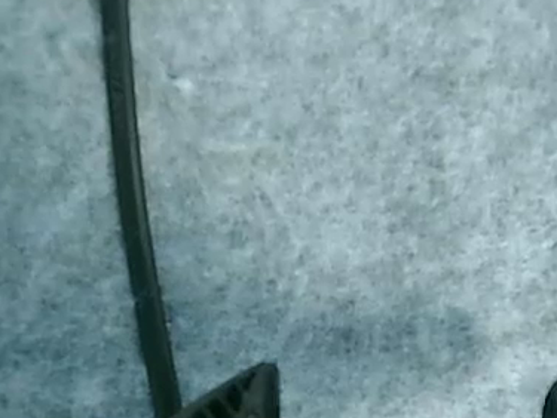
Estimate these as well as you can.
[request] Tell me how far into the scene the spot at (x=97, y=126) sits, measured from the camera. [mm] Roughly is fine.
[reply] 139
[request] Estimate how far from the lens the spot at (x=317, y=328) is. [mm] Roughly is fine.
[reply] 135
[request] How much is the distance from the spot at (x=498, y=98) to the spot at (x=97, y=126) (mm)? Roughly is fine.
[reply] 81
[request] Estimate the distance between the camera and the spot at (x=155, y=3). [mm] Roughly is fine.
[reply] 141
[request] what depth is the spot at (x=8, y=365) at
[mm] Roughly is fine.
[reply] 136
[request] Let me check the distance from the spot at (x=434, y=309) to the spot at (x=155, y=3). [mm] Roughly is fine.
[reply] 84
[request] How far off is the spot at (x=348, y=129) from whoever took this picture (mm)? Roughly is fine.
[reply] 138
